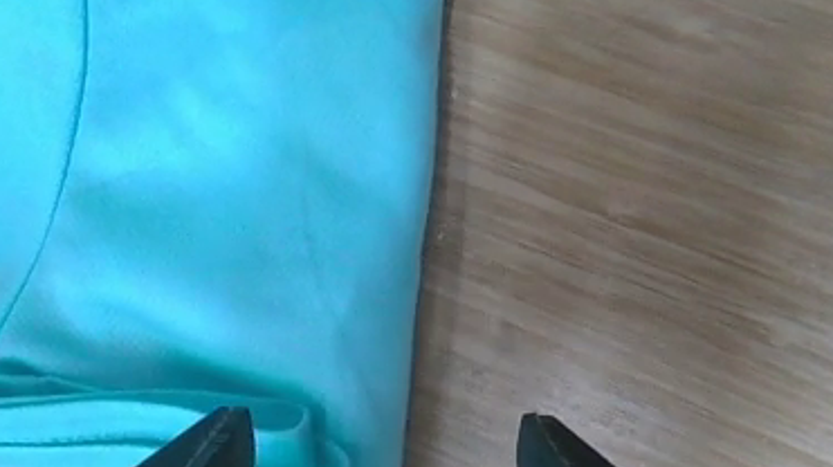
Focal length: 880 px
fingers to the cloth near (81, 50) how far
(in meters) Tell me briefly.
Around 0.120 m to the cloth near (81, 50).
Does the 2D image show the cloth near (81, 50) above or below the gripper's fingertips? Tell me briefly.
In the 2D image, the cloth near (81, 50) is above the gripper's fingertips.
